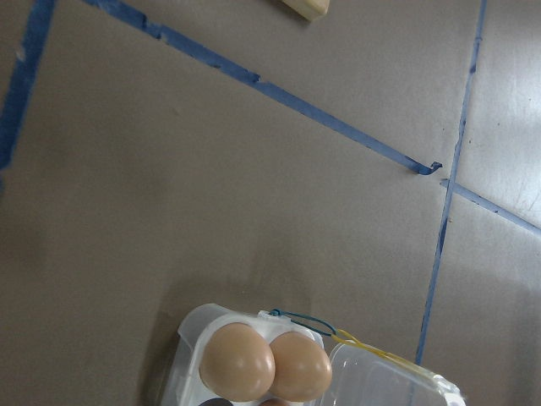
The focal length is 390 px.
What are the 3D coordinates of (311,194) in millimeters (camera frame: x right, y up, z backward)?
(33, 9, -315)

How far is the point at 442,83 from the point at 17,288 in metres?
0.416

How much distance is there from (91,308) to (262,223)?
0.124 meters

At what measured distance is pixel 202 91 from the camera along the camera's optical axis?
0.836ft

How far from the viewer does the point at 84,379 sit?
22.3cm

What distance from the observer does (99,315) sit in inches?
8.90

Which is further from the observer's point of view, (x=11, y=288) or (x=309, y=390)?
(x=309, y=390)

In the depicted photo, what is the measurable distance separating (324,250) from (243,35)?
0.578ft

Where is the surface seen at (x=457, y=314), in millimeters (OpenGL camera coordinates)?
(221, -129, -465)

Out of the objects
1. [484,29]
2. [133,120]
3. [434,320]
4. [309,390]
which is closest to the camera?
[133,120]

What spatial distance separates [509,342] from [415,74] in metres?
0.416

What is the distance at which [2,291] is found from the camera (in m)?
0.198

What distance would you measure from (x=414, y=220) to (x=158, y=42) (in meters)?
0.293

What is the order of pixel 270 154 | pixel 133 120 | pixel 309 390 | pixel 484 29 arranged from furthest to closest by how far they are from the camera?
pixel 484 29, pixel 270 154, pixel 309 390, pixel 133 120

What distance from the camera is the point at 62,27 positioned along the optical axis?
0.206 meters

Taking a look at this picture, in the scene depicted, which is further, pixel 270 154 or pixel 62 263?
pixel 270 154

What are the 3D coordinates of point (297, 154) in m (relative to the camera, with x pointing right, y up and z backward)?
(0.021, 0.040, -0.305)

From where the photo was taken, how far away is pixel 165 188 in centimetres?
24.4

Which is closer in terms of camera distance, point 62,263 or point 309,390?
point 62,263

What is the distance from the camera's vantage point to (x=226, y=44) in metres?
0.263

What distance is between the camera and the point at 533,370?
61.9 centimetres

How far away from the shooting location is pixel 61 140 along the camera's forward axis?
0.686 feet

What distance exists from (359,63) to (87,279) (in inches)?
10.66
